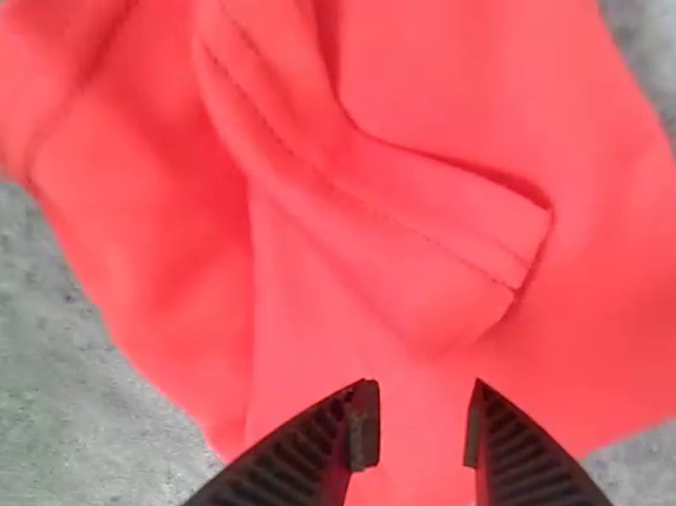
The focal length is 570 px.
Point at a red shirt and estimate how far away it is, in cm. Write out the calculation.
Location: (417, 241)
Opposite edges: (110, 335), (623, 61)
Size in pixels = sqrt((623 - 110)^2 + (335 - 61)^2) = 582 px
Real size ≈ 16.4 cm
Depth = focal length * real size / size in pixels = 570 * 16.4 / 582 = 16.1 cm
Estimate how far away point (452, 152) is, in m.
0.149
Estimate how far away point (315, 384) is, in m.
0.184
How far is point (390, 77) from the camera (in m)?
0.141
